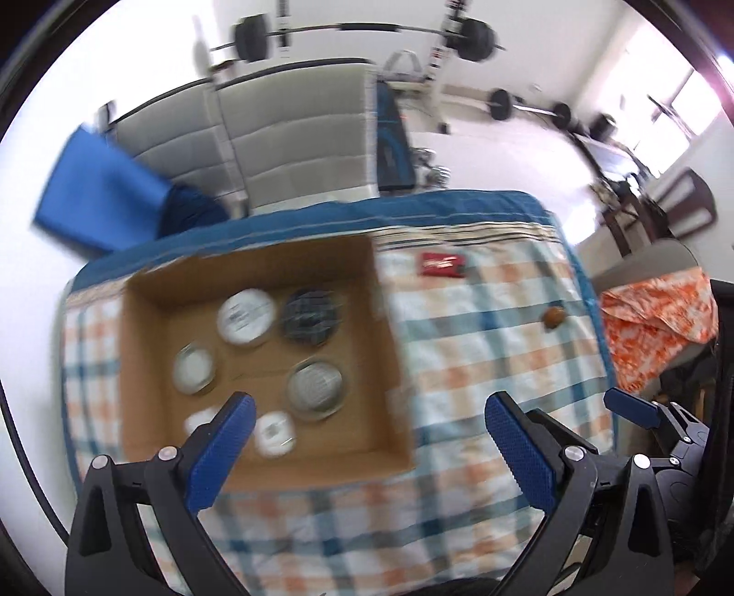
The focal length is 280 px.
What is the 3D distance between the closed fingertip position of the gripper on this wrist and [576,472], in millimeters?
98

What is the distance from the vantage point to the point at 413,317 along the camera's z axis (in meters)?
0.391

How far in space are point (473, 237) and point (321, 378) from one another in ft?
1.049

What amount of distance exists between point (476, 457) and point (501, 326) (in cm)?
19.7

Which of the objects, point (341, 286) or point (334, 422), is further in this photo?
point (341, 286)

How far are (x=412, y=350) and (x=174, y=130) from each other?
0.857m

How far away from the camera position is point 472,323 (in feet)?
1.287

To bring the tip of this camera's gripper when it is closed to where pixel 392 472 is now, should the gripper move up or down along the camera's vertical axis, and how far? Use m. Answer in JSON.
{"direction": "down", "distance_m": 0.113}

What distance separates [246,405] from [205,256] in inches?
9.62

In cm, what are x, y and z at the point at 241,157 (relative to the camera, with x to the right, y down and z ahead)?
(-33.7, -40.9, 61.0)

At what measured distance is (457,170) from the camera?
4.713 feet

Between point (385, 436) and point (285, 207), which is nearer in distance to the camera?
point (385, 436)

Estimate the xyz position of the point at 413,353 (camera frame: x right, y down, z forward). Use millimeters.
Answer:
(61, 57, 376)

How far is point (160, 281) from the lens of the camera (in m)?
0.296

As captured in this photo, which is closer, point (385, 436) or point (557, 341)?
point (385, 436)

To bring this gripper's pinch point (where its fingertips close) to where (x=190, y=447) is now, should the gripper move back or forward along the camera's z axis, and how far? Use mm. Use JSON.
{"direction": "back", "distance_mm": 61}

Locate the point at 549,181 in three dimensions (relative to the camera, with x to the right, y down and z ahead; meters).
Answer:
(1.258, -0.908, 1.509)

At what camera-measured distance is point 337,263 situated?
1.163ft

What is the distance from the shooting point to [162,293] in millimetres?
324

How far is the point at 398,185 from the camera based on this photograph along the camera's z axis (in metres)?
1.258

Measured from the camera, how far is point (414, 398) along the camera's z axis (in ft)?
1.172

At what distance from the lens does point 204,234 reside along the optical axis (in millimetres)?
405

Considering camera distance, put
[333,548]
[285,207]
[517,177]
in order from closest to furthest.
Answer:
[333,548] < [285,207] < [517,177]

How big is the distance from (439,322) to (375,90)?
1.701m

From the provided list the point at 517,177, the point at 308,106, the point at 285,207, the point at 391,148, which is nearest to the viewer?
the point at 308,106

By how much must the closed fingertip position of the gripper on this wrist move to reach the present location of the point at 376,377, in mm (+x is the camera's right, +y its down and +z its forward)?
(11, 50, 230)

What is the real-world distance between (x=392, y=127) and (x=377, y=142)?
14.9 cm
